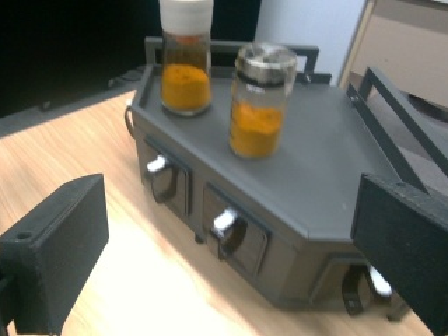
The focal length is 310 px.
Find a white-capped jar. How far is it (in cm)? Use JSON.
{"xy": [186, 14], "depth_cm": 30.9}
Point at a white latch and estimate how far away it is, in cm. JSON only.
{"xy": [226, 219], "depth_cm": 29.1}
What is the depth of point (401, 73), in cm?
153.2
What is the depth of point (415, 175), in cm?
29.7
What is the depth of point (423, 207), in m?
0.074
